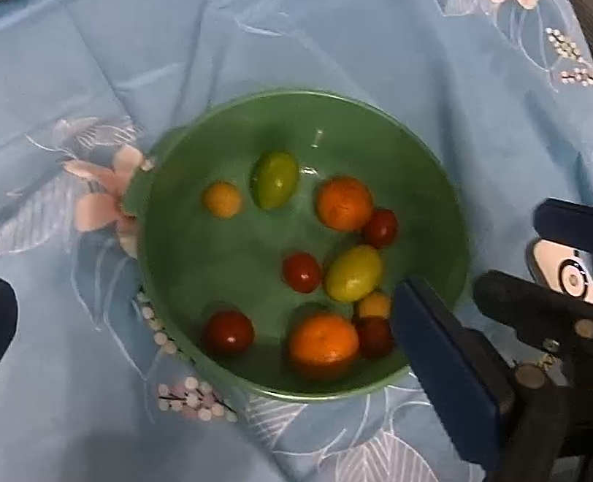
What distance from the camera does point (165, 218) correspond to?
280 millimetres

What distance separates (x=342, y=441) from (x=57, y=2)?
1.704 ft

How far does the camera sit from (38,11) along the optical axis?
394 mm

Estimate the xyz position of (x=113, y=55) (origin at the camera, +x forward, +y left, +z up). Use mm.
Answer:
(377, 174, 176)

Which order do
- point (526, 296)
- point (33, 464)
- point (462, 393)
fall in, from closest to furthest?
point (462, 393) < point (526, 296) < point (33, 464)

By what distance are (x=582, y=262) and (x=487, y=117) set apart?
181mm

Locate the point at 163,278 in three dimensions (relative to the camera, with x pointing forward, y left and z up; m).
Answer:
(0.272, 0.082, -0.025)

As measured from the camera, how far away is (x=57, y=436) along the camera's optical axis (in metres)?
0.254

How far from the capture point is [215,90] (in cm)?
37.2

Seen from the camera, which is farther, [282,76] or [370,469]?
[282,76]

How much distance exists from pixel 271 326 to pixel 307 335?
3.8 cm

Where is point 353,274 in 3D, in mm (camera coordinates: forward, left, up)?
(302, -39, -23)

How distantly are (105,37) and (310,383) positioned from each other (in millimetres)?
371

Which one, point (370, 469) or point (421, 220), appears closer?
point (370, 469)

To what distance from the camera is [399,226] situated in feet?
1.102

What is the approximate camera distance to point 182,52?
389mm

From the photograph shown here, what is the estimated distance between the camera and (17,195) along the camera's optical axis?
298 mm

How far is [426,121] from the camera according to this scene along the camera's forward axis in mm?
407

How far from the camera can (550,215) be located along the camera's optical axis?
168 mm

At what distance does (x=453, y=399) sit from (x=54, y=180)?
0.984 ft

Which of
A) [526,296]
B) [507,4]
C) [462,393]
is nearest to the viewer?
[462,393]

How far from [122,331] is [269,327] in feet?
0.328

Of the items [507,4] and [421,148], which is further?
[507,4]
